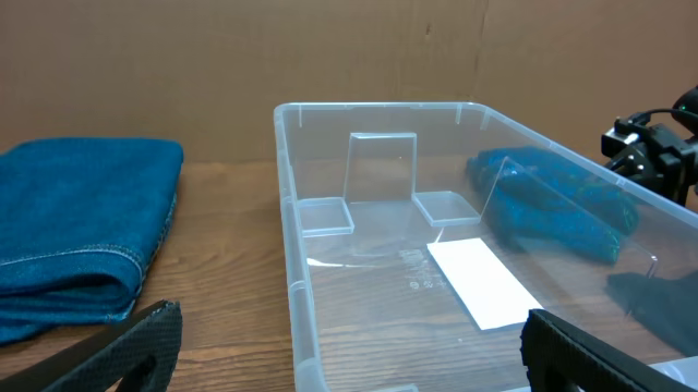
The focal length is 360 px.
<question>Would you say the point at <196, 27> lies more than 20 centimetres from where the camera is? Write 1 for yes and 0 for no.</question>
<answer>1</answer>
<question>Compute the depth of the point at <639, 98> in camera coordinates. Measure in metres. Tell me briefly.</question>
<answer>The camera is separated from the point at <639, 98> by 0.726 metres.</answer>
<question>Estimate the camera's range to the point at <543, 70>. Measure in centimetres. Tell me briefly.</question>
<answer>Relative to the camera, the point at <543, 70> sits at a depth of 64.7 centimetres.</answer>
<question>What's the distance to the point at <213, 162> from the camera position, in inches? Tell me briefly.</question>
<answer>The camera sees the point at <213, 162> at a depth of 23.1 inches.</answer>
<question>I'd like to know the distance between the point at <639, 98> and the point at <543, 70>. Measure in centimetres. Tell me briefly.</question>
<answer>The distance of the point at <639, 98> from the point at <543, 70> is about 25.8 centimetres.</answer>
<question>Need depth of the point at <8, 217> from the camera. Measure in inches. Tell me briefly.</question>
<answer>The point at <8, 217> appears at a camera distance of 13.5 inches.</answer>
